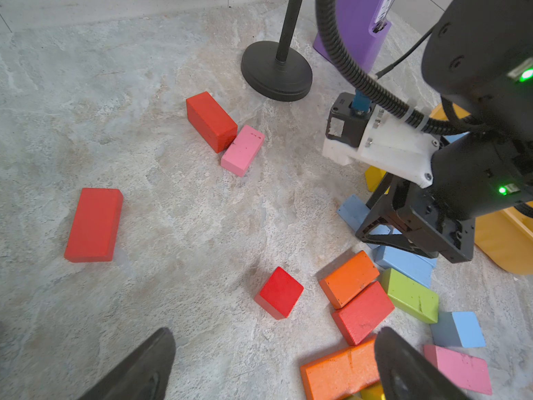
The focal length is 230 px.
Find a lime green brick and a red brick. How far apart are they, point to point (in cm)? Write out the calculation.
Lime green brick: at (410, 294), depth ≈ 23.3 cm
Red brick: at (213, 123), depth ≈ 24.8 cm
Gap in the image plane ≈ 26.3 cm
Depth gap = 24.8 − 23.3 = 1.5 cm
Total distance = √(gap in the image plane² + depth gap²) = √(26.3² + 1.5²) = 26.3 cm
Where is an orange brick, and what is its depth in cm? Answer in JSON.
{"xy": [355, 275], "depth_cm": 22.7}
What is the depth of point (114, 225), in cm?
19.9
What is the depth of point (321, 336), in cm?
21.0
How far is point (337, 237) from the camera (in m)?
0.257
